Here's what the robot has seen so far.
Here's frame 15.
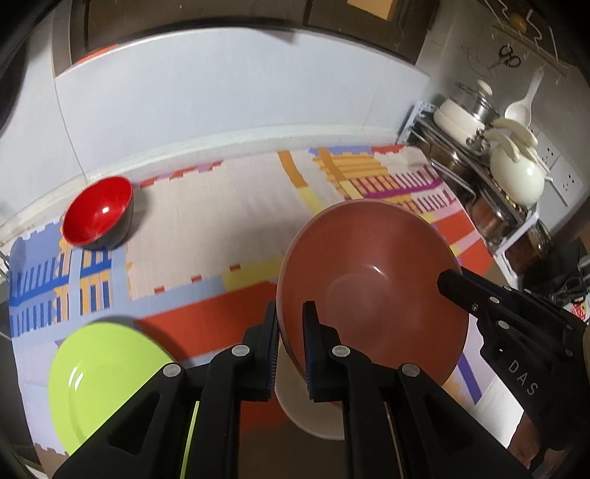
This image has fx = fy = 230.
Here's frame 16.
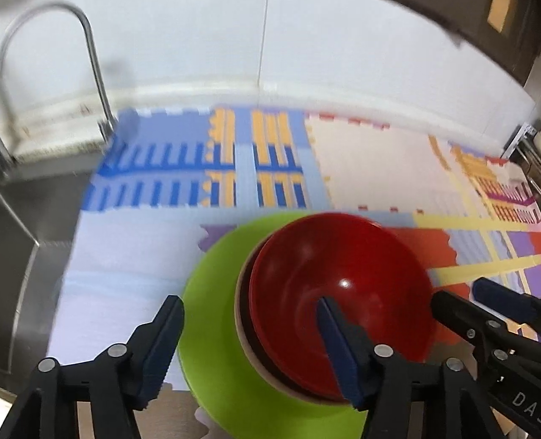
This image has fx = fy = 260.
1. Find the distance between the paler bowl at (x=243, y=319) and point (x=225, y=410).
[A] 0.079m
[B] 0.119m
[A] 0.079m
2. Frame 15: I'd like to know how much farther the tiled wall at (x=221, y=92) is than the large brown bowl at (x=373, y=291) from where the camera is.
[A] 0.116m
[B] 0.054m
[A] 0.116m
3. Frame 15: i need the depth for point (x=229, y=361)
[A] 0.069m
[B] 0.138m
[A] 0.069m
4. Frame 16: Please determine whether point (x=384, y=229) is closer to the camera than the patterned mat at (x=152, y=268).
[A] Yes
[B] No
[A] Yes
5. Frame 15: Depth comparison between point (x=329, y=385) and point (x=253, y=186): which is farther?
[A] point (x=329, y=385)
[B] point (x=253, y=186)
[B] point (x=253, y=186)
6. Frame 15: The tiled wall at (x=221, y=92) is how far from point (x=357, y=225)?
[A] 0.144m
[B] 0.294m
[B] 0.294m
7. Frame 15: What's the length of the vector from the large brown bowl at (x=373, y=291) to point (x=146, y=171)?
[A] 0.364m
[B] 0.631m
[A] 0.364m
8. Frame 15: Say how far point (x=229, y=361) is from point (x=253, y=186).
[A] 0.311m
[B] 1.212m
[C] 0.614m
[A] 0.311m
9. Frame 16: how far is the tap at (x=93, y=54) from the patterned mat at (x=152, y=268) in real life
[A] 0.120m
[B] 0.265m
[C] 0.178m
[B] 0.265m
